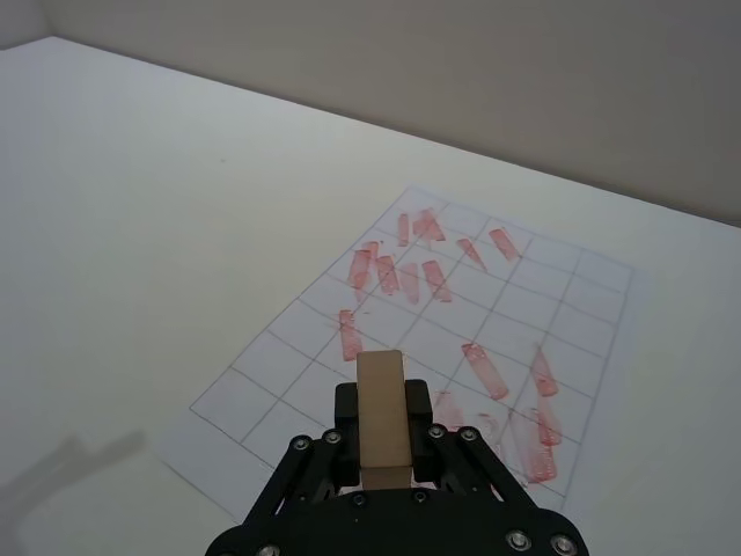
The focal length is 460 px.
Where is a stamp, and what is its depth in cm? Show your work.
Position in the image: (381, 400)
Edge pixels: (358, 421), (409, 418)
Span in pixels = √((409 - 358)² + (421 - 418)²) = 51 px
True span ≈ 1.8 cm
Depth = focal length × true span / span in pixels = 460 × 1.8 / 51 = 16.2 cm
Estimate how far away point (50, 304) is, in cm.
31.4
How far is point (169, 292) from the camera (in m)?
0.321
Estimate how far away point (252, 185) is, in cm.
40.7
